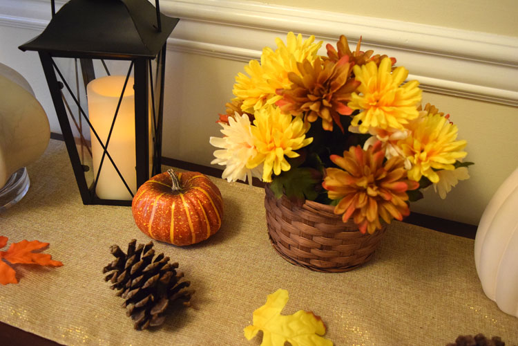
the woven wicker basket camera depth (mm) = 645
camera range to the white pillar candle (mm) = 732
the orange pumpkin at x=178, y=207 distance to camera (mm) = 685
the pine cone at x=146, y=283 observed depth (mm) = 608
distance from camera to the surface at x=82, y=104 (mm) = 717
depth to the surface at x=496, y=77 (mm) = 699
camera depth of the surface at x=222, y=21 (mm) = 766
